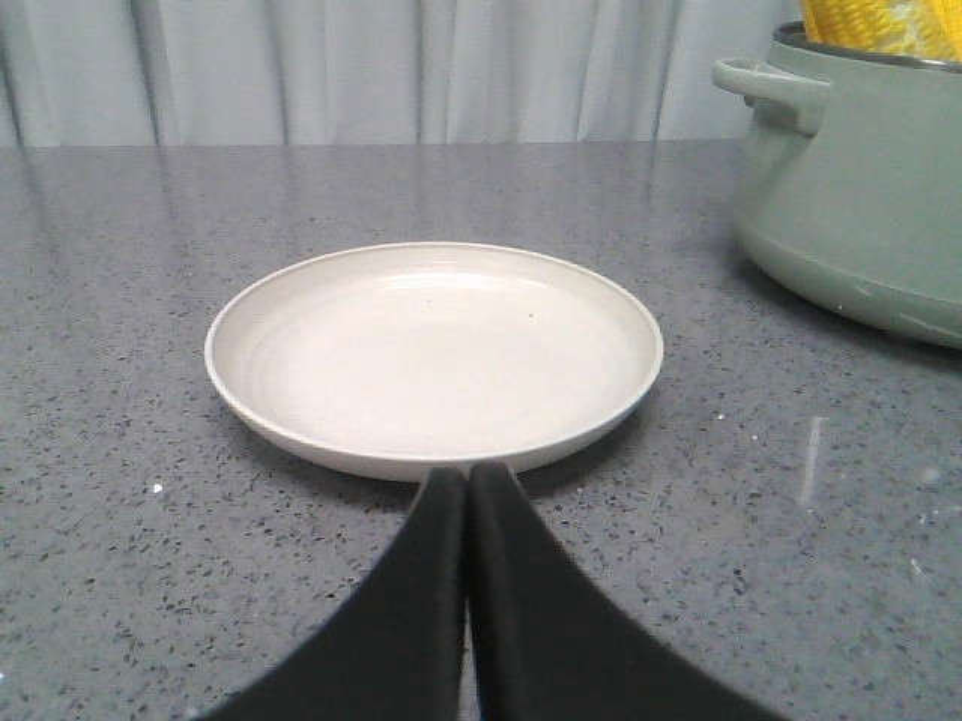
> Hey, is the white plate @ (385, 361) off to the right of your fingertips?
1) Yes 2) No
2
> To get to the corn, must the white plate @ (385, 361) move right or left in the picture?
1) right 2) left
1
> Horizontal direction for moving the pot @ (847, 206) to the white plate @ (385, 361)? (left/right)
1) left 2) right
1
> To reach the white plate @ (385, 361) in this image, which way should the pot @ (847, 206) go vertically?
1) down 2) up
1
